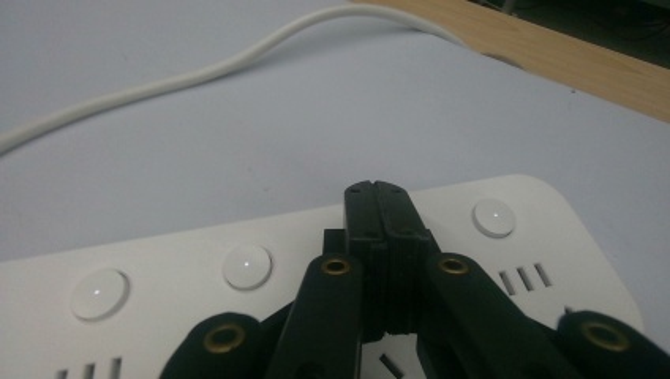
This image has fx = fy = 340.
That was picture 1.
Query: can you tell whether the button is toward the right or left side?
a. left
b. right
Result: b
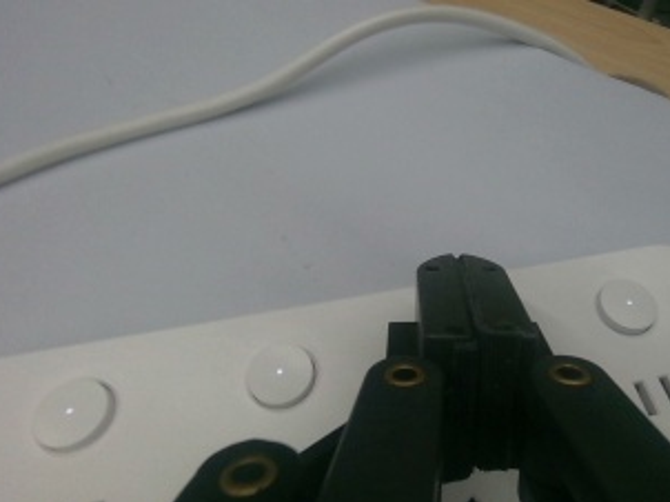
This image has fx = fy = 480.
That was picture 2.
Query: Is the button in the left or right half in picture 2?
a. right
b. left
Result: a
